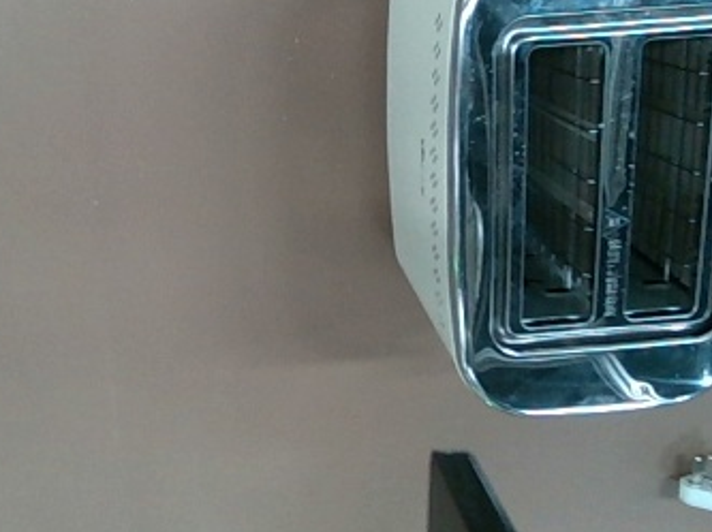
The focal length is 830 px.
- Across and up/down, how far is the toaster located at (606, 157) from where the TCP is pointing? Answer in centimetres. Reply in plain English.
- I'd say 18.1 centimeters to the right and 3.9 centimeters up.
- Would a 50 centimeters advance of the TCP along its approach vector fall short of the toaster located at (606, 157)? (Y/N)
- N
